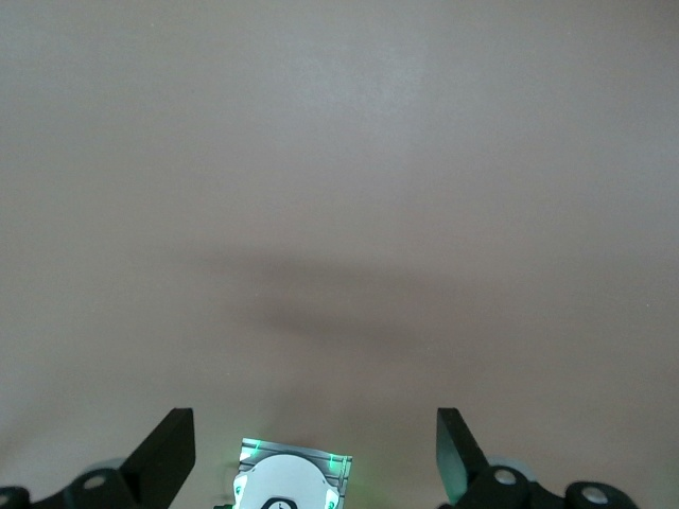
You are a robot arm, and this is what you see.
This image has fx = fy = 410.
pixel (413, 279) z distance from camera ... 639 mm
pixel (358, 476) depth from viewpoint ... 731 mm
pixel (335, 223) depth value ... 621 mm
